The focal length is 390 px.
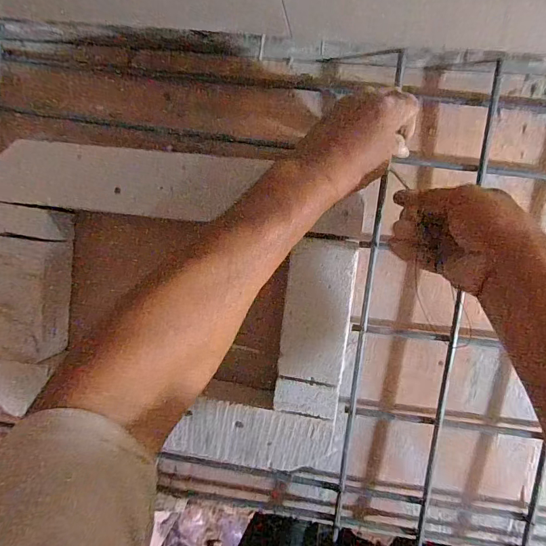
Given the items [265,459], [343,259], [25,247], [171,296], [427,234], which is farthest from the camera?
[25,247]

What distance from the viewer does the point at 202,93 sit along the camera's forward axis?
19.41 inches

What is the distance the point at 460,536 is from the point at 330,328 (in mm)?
343

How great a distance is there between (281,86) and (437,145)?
0.203 m

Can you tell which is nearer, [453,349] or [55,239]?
[453,349]

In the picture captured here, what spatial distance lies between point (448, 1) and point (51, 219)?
55.7 cm

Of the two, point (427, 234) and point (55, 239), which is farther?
point (55, 239)

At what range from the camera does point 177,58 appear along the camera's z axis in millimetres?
484

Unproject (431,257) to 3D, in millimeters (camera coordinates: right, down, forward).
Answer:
(145, -15, 348)

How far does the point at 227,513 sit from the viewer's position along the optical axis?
1.315m

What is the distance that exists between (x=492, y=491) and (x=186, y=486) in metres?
0.404

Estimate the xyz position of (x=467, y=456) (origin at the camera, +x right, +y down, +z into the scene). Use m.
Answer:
(0.248, 0.233, 0.487)

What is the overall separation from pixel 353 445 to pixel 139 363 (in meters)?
0.353

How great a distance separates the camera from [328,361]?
0.437m

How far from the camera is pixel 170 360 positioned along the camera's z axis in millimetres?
273

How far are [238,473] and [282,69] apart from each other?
21.03 inches

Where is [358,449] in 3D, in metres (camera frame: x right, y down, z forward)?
(0.112, 0.229, 0.506)

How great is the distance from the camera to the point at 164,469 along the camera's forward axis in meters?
0.542

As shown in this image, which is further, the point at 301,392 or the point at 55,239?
the point at 55,239

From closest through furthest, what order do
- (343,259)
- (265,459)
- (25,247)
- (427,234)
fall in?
(427,234) → (343,259) → (265,459) → (25,247)

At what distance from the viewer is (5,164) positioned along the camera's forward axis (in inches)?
18.62

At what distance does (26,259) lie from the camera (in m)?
0.517

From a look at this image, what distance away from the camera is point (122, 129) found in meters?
0.509
